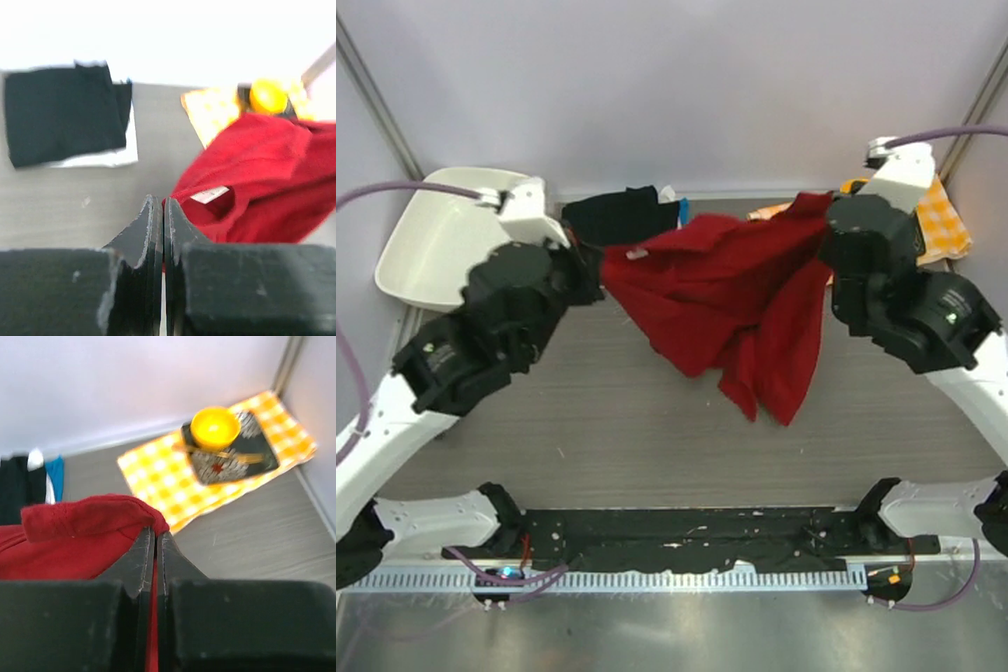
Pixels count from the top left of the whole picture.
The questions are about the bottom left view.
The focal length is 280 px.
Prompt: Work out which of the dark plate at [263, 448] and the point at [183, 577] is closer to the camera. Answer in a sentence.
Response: Checking the dark plate at [263, 448] against the point at [183, 577], the one with less depth is the point at [183, 577].

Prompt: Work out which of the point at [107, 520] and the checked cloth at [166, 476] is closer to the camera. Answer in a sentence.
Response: Checking the point at [107, 520] against the checked cloth at [166, 476], the one with less depth is the point at [107, 520].

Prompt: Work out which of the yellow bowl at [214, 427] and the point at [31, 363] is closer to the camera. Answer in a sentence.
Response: Checking the yellow bowl at [214, 427] against the point at [31, 363], the one with less depth is the point at [31, 363].

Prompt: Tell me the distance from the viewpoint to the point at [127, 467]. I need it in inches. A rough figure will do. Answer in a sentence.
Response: From the lens, the point at [127, 467] is about 26 in away.

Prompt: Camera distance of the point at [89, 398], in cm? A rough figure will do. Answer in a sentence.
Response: The point at [89, 398] is at a depth of 60 cm.

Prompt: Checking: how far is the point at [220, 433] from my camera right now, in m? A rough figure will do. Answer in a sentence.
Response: The camera sees the point at [220, 433] at a depth of 0.65 m.

